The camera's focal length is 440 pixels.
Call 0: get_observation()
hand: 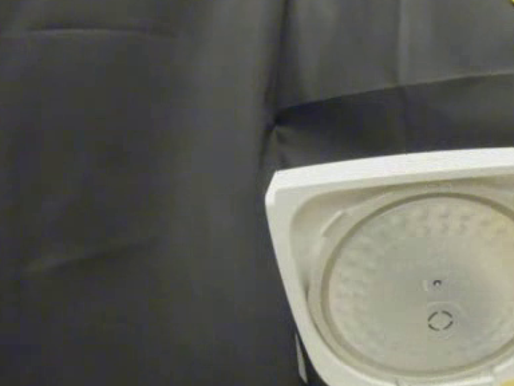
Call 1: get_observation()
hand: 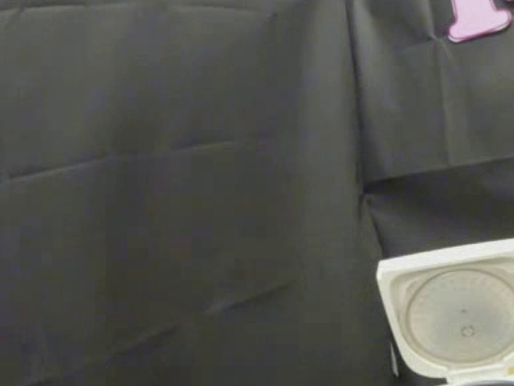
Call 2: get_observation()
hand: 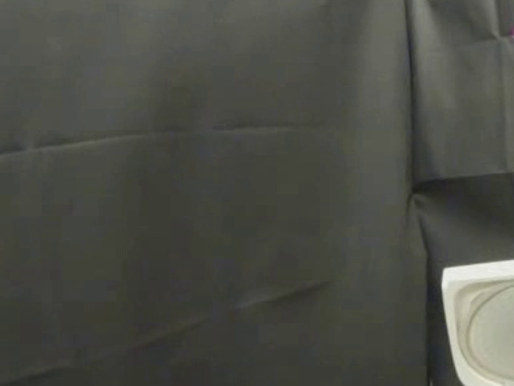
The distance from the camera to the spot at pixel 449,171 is one hundred five centimetres.
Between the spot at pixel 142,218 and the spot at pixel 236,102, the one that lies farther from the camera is the spot at pixel 236,102.
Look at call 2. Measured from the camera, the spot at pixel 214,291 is eighty-seven centimetres away.
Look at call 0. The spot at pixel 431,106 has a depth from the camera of seventy centimetres.
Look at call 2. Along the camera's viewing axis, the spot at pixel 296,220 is ninety-eight centimetres out.
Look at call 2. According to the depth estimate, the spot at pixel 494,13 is ninety-seven centimetres from the camera.
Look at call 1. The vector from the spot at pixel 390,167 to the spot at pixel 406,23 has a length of fifty-one centimetres.
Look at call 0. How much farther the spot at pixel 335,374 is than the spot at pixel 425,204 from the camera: five centimetres.
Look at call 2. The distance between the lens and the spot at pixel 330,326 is ninety-six centimetres.
